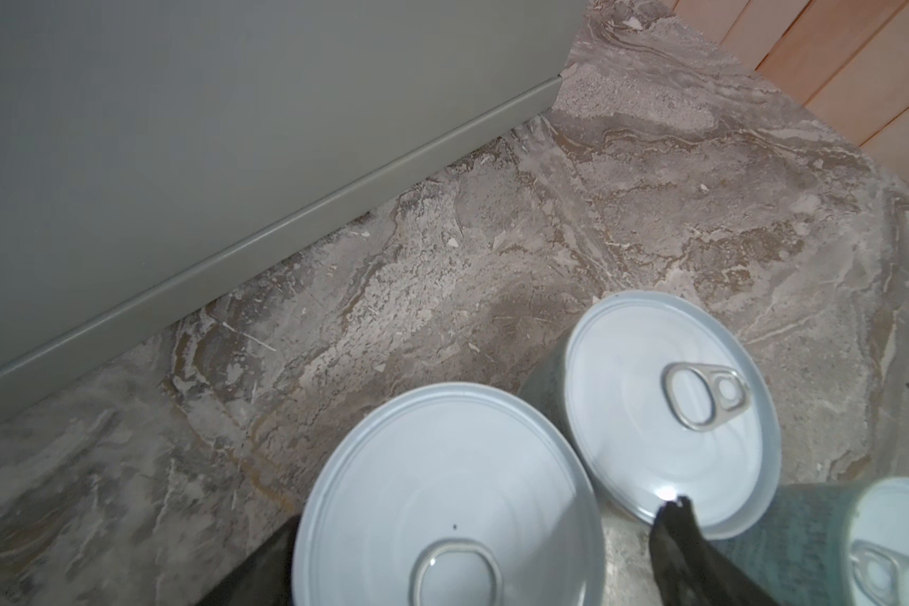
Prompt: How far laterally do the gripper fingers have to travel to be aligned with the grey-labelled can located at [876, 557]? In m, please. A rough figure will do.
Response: 0.12 m right

